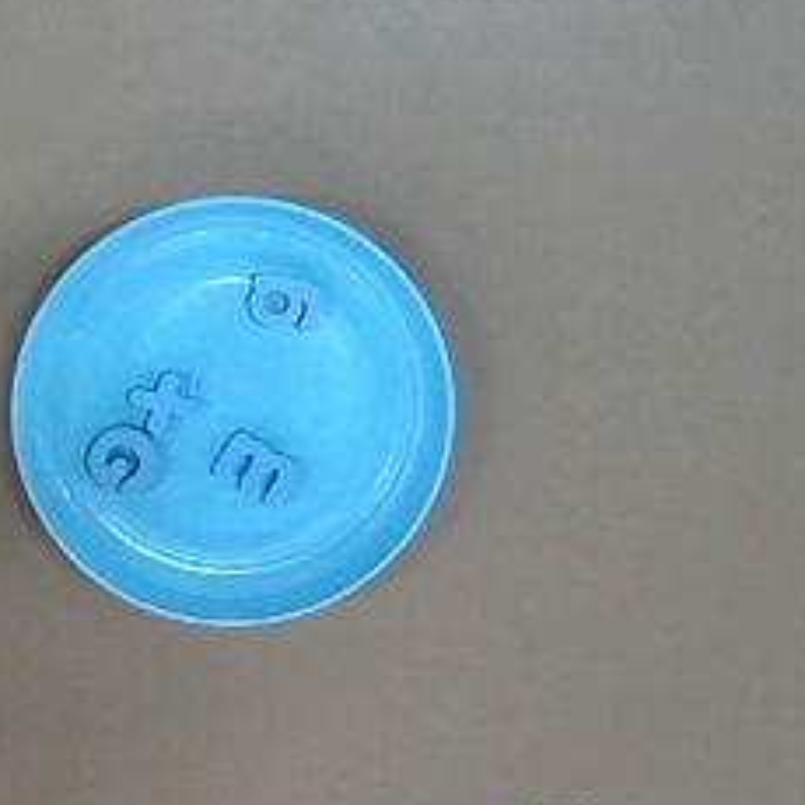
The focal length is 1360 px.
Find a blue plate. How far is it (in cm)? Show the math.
Position in the image: (232, 383)
Edges: (12, 411), (453, 411)
Size in pixels = 453 - 12 = 441 px
Physical size ≈ 19.7 cm
Distance = focal length · physical size / size in pixels = 1360 · 19.7 / 441 = 60.8 cm
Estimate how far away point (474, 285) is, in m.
0.619
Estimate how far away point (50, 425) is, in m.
0.613
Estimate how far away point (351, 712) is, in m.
0.658
